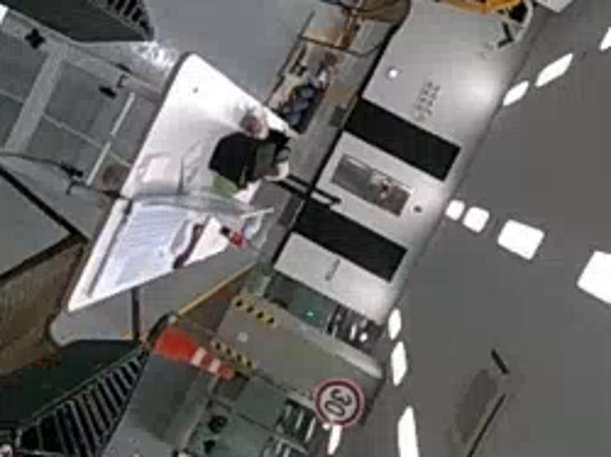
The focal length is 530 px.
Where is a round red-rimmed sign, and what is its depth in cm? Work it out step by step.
Pixel: (338, 404)
Edge pixels: (314, 403), (362, 403)
Span in the image = 362 − 314 = 48 px
Real span ≈ 46.8 cm
Distance from the camera = focal length × real span / span in the image = 530 × 46.8 / 48 = 516.8 cm
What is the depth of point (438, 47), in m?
9.58
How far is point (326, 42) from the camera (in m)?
5.19
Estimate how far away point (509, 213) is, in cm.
593.8
